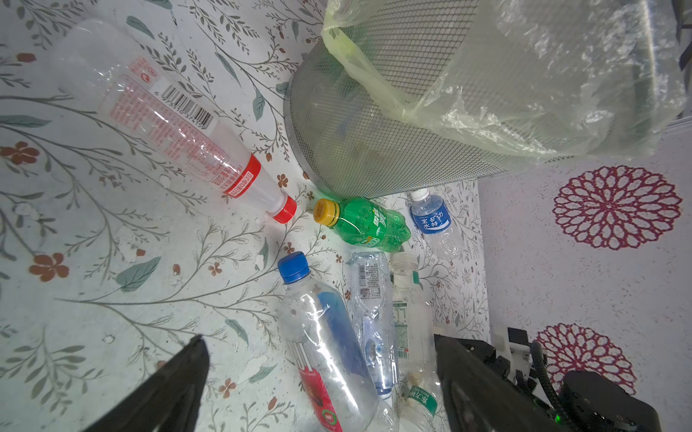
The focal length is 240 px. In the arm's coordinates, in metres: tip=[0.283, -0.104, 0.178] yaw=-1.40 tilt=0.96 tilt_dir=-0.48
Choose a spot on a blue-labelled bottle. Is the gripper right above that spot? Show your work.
Blue-labelled bottle: at (431, 221)
Going straight down, the gripper lands at: (206, 309)
Offset right in the image ≈ 0.366 m
Offset up in the image ≈ 0.123 m
Image right, in the arm's axes = (cos(yaw), sin(yaw)) = (cos(-1.40), sin(-1.40)) = (0.170, -0.985)
Image up, in the arm's axes = (-sin(yaw), cos(yaw)) = (0.985, 0.170)
Move = offset right × image right + offset up × image up = 0.366 × (0.170, -0.985) + 0.123 × (0.985, 0.170) = (0.183, -0.340) m
New position = tip + move = (0.283, -0.104) + (0.183, -0.340) = (0.466, -0.444) m
Length of the move = √(0.183² + (-0.340)²) = 0.386 m
Lined up (within 0.02 m)? 0.386 ≥ 0.02, so no
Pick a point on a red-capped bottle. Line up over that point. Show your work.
Red-capped bottle: at (161, 112)
Going straight down, the gripper lands at: (206, 309)
Offset right in the image ≈ -0.060 m
Offset up in the image ≈ 0.134 m
Image right, in the arm's axes = (cos(yaw), sin(yaw)) = (cos(-1.40), sin(-1.40)) = (0.170, -0.985)
Image up, in the arm's axes = (-sin(yaw), cos(yaw)) = (0.985, 0.170)
Move = offset right × image right + offset up × image up = -0.060 × (0.170, -0.985) + 0.134 × (0.985, 0.170) = (0.122, 0.082) m
New position = tip + move = (0.283, -0.104) + (0.122, 0.082) = (0.405, -0.022) m
Length of the move = √(0.122² + 0.082²) = 0.147 m
Lined up already (within 0.02 m)? 0.147 ≥ 0.02, so no
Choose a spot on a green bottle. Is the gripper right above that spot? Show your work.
Green bottle: at (371, 224)
Going straight down, the gripper lands at: (206, 309)
Offset right in the image ≈ 0.173 m
Offset up in the image ≈ 0.090 m
Image right, in the arm's axes = (cos(yaw), sin(yaw)) = (cos(-1.40), sin(-1.40)) = (0.170, -0.985)
Image up, in the arm's axes = (-sin(yaw), cos(yaw)) = (0.985, 0.170)
Move = offset right × image right + offset up × image up = 0.173 × (0.170, -0.985) + 0.090 × (0.985, 0.170) = (0.118, -0.155) m
New position = tip + move = (0.283, -0.104) + (0.118, -0.155) = (0.401, -0.259) m
Length of the move = √(0.118² + (-0.155)²) = 0.195 m
Lined up (within 0.02 m)? 0.195 ≥ 0.02, so no
